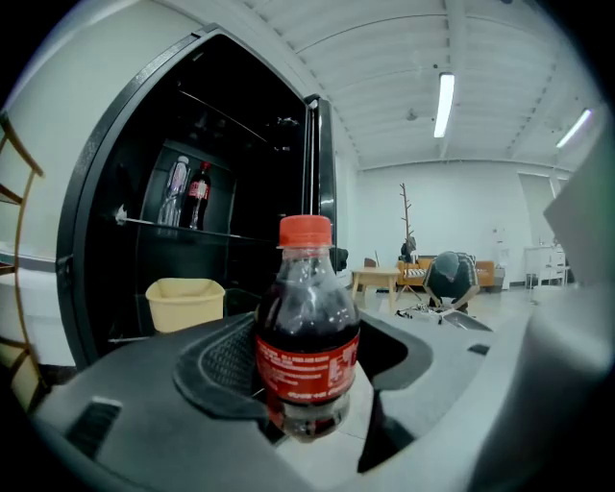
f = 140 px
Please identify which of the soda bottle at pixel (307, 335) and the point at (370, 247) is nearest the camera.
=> soda bottle at pixel (307, 335)
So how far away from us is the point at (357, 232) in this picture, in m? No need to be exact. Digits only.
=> 3.00
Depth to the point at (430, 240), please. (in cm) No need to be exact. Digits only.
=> 241
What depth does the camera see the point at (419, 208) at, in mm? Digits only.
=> 2569
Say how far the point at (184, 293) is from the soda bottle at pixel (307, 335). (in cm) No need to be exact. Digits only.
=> 27
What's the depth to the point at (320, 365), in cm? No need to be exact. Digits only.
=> 7
